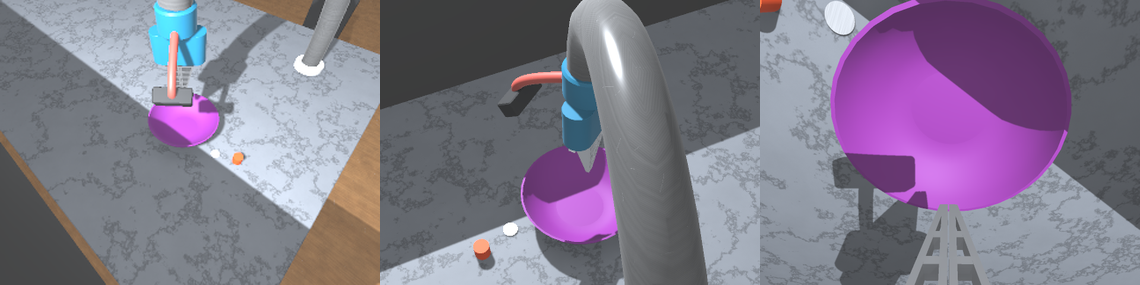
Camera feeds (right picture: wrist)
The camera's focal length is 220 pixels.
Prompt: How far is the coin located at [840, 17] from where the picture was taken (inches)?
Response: 6.7

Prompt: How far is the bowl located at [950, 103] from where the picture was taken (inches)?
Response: 8.0

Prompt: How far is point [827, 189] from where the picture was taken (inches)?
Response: 10.7

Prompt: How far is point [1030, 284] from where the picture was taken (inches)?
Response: 15.2

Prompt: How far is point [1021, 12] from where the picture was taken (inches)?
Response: 6.5

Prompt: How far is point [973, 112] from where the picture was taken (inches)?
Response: 8.2

